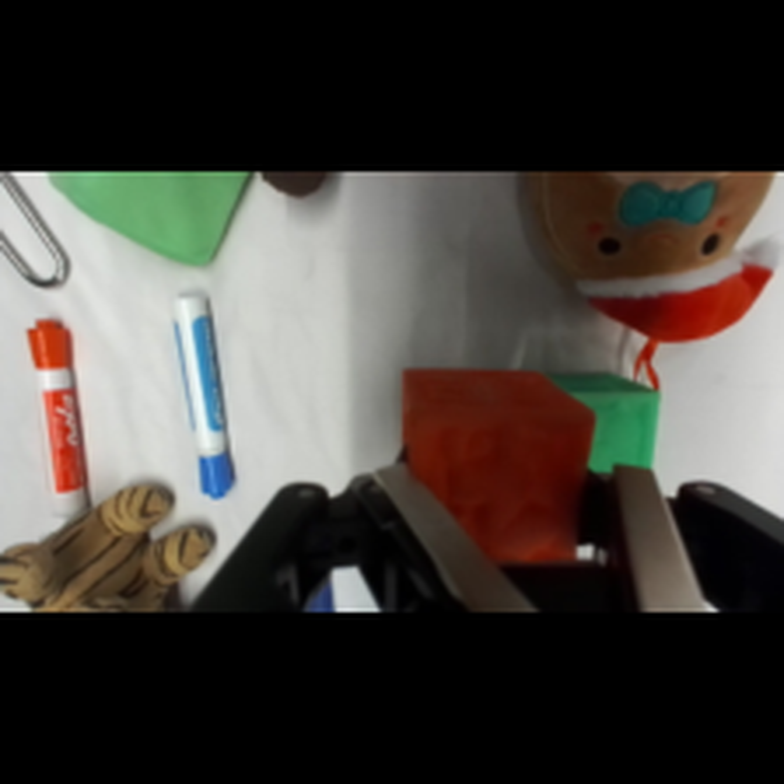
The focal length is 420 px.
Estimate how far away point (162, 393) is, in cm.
26.8
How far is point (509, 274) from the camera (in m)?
0.246
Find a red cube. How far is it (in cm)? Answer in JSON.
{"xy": [509, 456], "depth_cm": 11.9}
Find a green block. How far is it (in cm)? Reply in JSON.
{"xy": [628, 411], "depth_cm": 21.0}
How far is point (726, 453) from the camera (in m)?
0.263
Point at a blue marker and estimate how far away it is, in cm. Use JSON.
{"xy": [194, 327], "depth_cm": 24.4}
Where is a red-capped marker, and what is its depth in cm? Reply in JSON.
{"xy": [50, 341], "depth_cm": 25.3}
